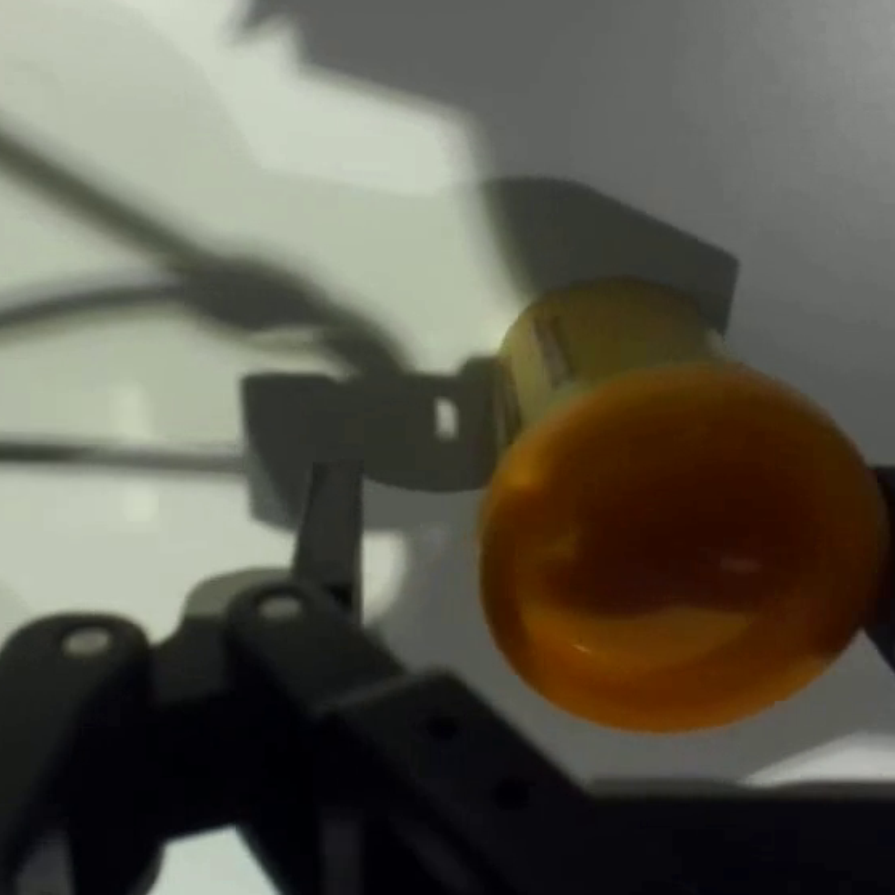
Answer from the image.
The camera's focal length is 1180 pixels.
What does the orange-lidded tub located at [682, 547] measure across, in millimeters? about 50 millimeters
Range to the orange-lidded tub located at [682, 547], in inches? about 5.8 inches
